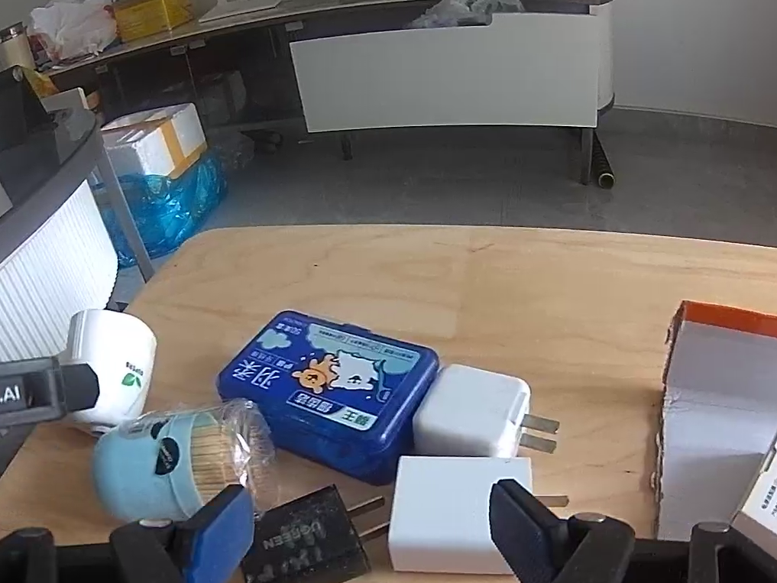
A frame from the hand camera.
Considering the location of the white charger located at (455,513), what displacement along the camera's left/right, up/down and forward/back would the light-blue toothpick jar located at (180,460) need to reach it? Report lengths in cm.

Right: 9.7 cm; down: 1.5 cm; back: 1.1 cm.

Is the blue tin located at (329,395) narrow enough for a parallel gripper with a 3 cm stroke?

No.

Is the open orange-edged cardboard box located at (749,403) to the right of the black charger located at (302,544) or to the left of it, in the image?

Right.

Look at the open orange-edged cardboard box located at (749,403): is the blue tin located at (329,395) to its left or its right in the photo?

Left.

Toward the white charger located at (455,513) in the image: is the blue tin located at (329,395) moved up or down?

Down.

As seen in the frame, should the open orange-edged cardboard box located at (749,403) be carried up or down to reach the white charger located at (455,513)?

Down.

